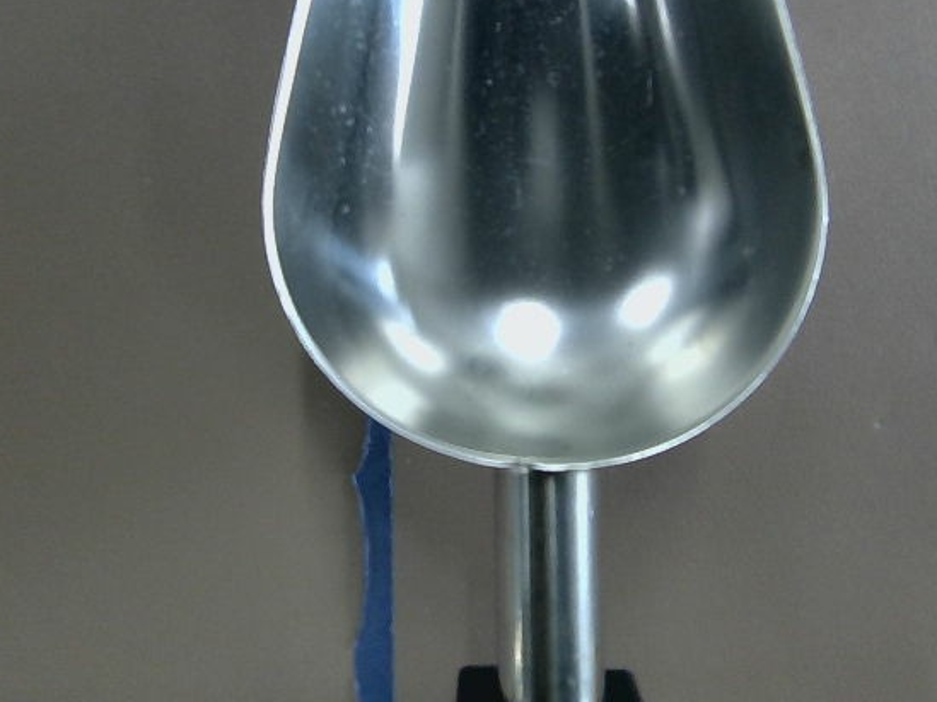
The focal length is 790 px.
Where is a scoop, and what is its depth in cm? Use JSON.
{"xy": [543, 205], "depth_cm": 15.6}
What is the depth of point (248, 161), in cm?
19.5
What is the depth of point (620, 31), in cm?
16.0
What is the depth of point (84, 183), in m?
0.20
